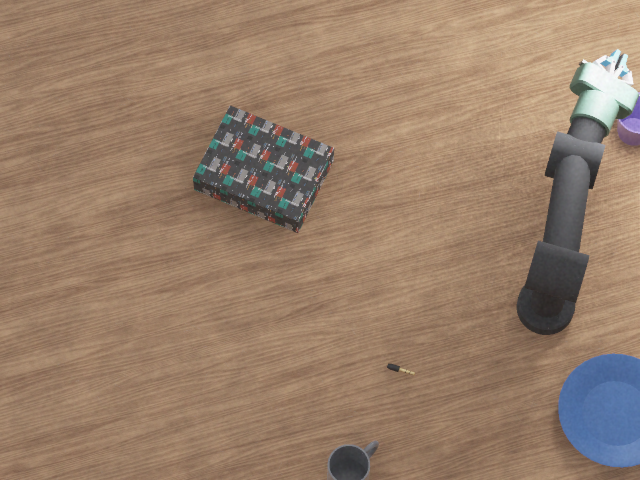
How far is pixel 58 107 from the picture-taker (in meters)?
4.014

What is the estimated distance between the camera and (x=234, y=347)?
12.585 feet

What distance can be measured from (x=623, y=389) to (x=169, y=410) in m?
0.810

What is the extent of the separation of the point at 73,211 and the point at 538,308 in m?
0.872

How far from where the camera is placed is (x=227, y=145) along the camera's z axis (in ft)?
12.870

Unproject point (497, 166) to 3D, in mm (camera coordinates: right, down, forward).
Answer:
(331, -137, 3976)

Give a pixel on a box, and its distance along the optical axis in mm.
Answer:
[263,169], 3905 mm

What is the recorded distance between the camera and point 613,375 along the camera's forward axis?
3.814 metres

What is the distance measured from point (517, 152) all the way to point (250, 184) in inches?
20.03

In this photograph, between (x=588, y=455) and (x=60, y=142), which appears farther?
(x=60, y=142)

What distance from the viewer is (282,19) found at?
13.416 feet

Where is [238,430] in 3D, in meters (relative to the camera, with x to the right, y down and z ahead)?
(-0.144, 0.337, 3.777)

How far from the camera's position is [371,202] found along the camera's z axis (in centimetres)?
394.6

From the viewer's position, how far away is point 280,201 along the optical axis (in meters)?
3.881

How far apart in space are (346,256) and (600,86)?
57.2 centimetres

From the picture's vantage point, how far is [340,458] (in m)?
3.740

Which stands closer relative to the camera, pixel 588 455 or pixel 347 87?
pixel 588 455
